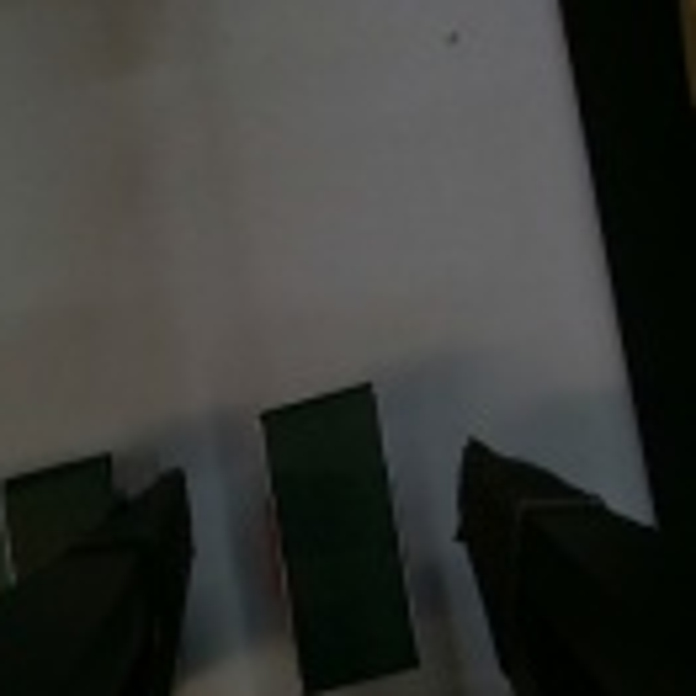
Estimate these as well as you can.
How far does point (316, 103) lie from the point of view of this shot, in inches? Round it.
7 inches.
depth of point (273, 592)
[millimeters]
174 millimeters.
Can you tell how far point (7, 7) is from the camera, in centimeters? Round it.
19 centimeters.
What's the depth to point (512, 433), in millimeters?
177 millimeters.
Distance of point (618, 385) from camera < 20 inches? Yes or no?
Yes.
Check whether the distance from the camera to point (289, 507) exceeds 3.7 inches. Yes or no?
Yes.
